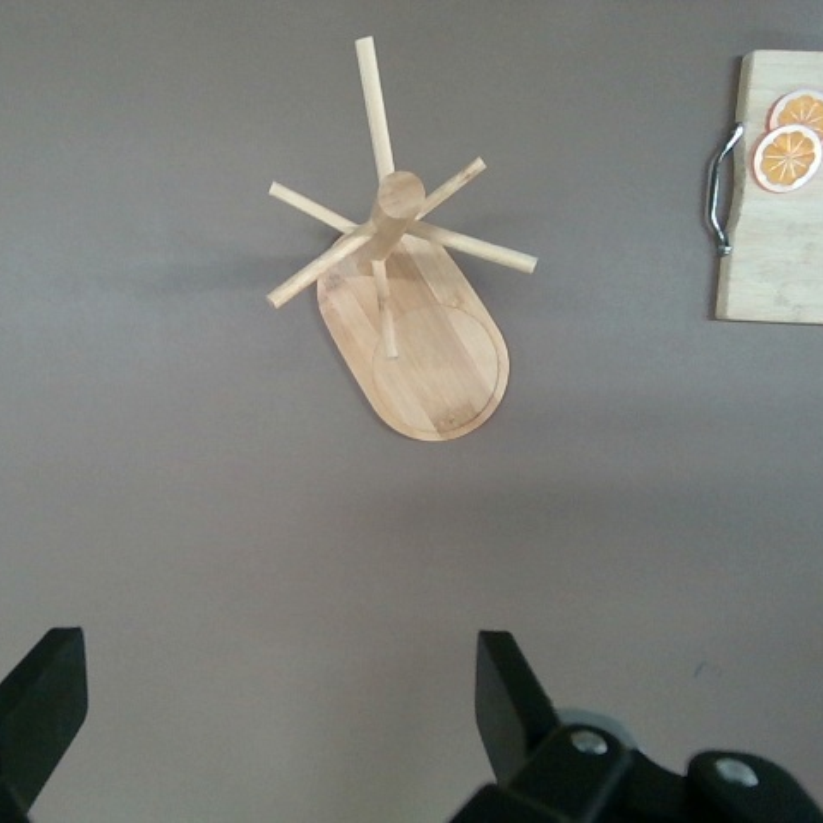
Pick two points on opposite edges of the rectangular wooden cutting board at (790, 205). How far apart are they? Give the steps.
Actual span ~ 23.8 cm
Edge pixels: (790, 52), (790, 321)
Span in the image = 321 - 52 = 269 px
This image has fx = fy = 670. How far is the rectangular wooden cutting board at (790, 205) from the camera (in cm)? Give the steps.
Depth = focal length * actual span / span in the image = 670 * 23.8 / 269 = 59.3 cm
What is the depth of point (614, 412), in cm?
63.9
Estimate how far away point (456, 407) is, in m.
0.630
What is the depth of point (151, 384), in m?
0.637
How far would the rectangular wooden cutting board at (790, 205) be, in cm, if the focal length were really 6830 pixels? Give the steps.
Depth = focal length * actual span / span in the image = 6830 * 23.8 / 269 = 604.3 cm
